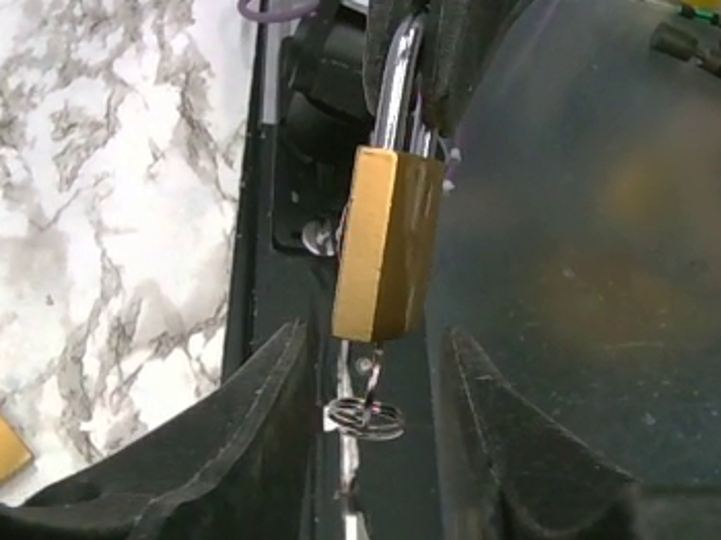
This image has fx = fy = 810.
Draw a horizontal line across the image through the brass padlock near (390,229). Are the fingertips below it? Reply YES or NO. YES
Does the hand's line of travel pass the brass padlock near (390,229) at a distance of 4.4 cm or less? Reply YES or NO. YES
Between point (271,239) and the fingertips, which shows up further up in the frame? point (271,239)
